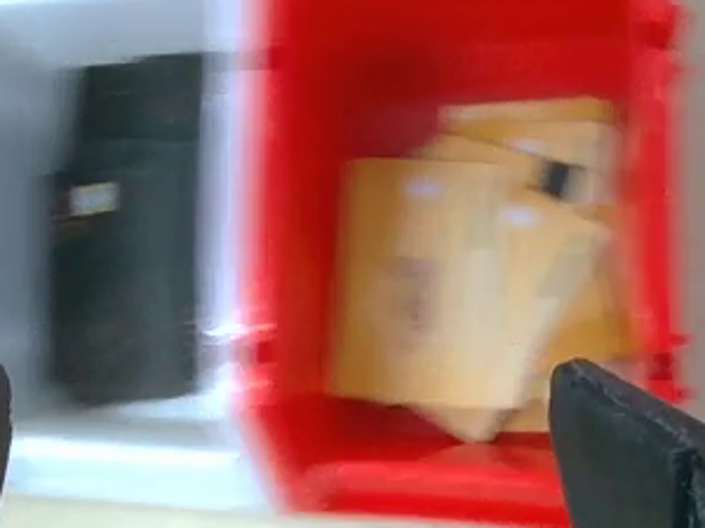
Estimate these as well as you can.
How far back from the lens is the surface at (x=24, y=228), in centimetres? Close to 35 cm.
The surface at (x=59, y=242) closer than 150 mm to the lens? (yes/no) No
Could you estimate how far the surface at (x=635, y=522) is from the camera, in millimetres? I'd estimate 117 mm.
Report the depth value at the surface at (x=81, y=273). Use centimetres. Close to 35 cm.
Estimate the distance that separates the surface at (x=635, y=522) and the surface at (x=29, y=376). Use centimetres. ~28 cm
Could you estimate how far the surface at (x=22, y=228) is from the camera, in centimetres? I'd say 34 cm.
